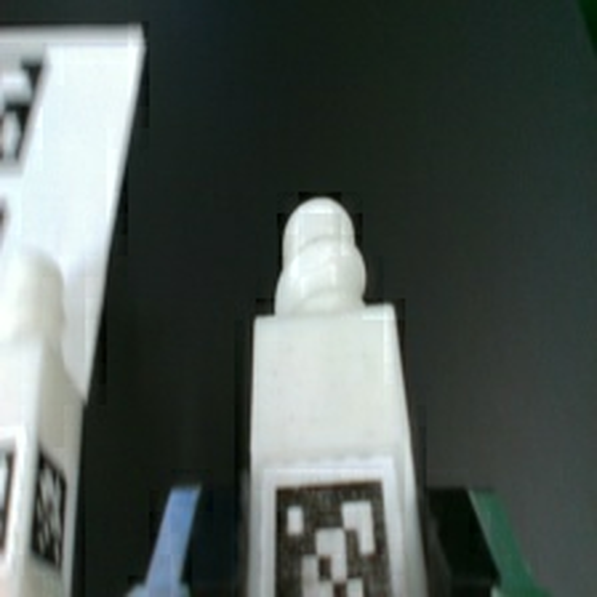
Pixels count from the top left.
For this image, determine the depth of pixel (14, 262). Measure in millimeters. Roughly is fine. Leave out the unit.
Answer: 154
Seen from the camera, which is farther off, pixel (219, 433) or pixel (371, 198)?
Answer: pixel (371, 198)
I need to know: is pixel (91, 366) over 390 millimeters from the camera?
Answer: No.
